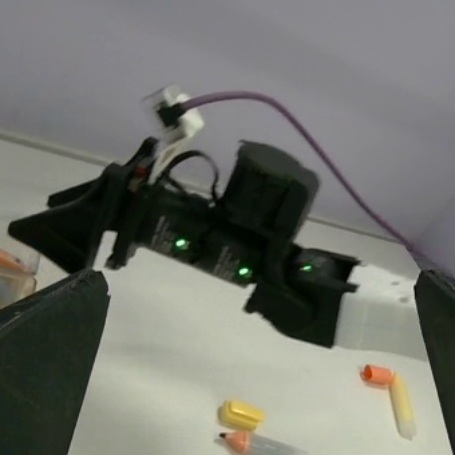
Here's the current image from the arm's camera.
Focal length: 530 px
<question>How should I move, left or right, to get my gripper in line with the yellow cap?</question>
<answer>Left</answer>
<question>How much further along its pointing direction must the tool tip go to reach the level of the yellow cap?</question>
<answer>10 centimeters</answer>
